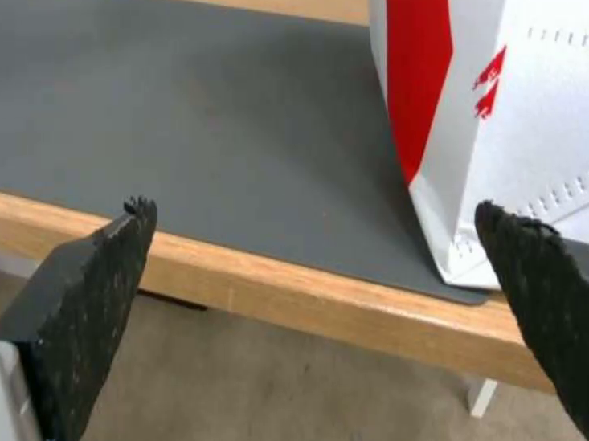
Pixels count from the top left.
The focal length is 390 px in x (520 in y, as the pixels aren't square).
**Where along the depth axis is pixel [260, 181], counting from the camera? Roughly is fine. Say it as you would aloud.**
eleven inches

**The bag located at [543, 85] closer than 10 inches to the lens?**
yes

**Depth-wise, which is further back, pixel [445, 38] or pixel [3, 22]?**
pixel [3, 22]

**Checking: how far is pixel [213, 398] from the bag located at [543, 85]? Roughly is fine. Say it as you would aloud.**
forty inches

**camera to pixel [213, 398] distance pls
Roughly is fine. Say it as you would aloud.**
forty-one inches

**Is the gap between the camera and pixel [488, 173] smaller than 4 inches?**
no

